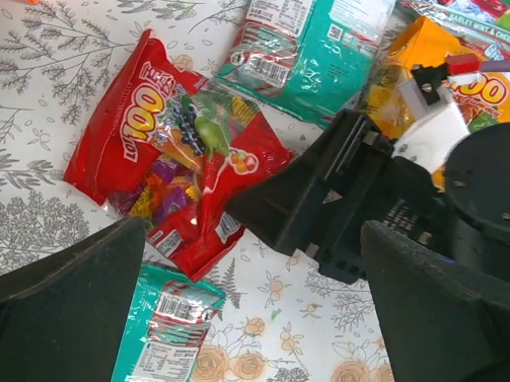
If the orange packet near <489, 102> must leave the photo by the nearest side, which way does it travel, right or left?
right
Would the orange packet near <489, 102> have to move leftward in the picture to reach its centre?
yes
